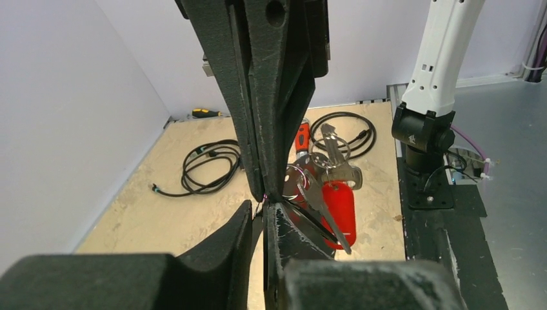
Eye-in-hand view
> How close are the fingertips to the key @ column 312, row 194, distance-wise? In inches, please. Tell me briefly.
Approximately 1.2 in.
